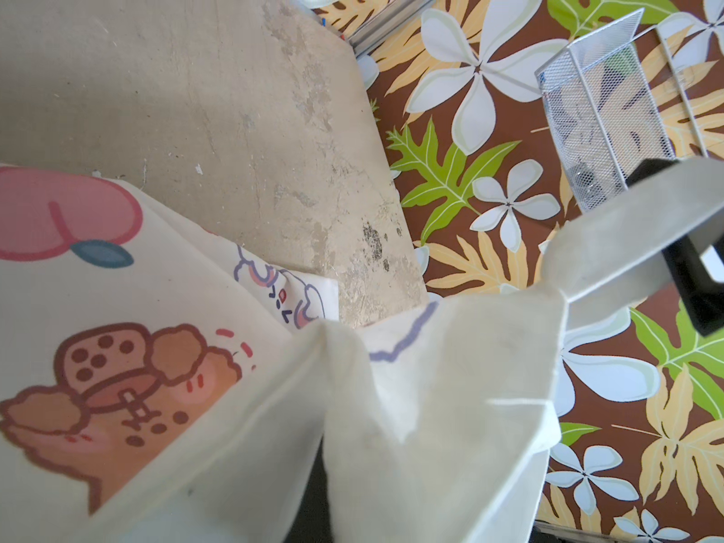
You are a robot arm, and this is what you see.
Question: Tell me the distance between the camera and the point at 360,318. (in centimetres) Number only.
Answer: 39.4

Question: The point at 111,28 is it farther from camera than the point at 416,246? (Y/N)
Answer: N

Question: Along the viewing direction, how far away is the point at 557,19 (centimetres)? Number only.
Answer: 48.7

